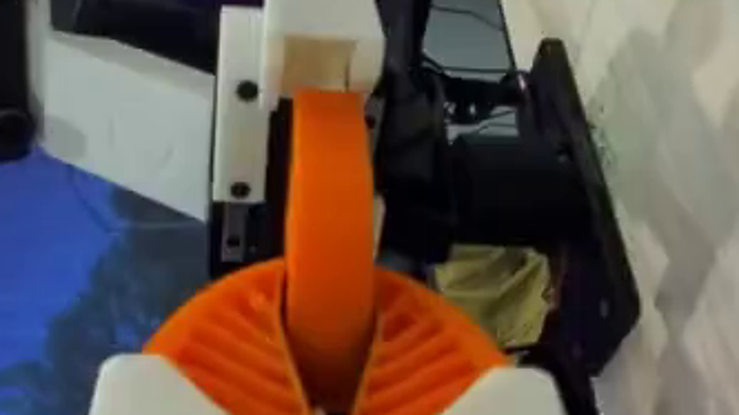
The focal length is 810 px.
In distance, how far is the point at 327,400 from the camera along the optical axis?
14.6cm

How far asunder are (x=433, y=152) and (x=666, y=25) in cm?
11.8

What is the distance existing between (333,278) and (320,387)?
0.066 ft

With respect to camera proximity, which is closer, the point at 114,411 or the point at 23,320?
the point at 114,411

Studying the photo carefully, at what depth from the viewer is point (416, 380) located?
13.2cm

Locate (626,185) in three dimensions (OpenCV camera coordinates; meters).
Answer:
(0.125, -0.011, 0.407)

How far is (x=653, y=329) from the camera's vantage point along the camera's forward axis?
0.373 meters

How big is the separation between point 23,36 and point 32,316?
2153 millimetres

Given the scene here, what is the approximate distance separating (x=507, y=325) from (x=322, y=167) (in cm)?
149.3

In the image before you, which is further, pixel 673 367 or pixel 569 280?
pixel 569 280

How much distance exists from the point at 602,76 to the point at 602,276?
0.110 metres

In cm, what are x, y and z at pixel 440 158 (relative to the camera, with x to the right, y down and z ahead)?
(3.6, -2.5, 42.1)

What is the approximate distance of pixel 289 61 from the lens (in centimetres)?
22.9

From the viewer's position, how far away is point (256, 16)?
0.266m

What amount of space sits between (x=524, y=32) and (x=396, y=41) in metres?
0.392

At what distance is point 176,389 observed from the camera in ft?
0.403

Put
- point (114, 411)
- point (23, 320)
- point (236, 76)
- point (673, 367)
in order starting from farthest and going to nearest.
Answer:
point (23, 320) → point (673, 367) → point (236, 76) → point (114, 411)

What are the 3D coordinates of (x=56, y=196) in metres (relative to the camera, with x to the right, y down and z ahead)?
(-0.980, -0.035, 2.482)

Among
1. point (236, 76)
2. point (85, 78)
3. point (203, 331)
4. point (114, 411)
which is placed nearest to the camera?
point (114, 411)

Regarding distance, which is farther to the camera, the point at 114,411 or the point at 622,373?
the point at 622,373

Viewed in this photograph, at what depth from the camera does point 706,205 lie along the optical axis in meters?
0.334

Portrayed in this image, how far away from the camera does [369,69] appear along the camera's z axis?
226 millimetres

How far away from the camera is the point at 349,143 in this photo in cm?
16.4
